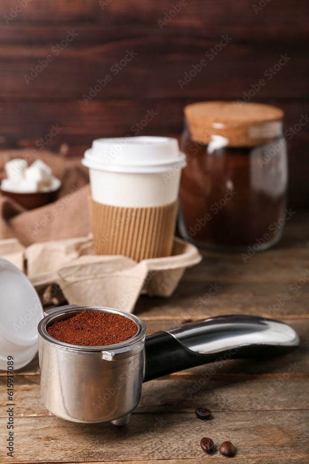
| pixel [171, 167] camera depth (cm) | 63.6 |
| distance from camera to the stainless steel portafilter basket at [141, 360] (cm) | 48.2 |
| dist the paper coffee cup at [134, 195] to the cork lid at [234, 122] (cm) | 15.3 |
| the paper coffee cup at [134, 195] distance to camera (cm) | 63.6 |
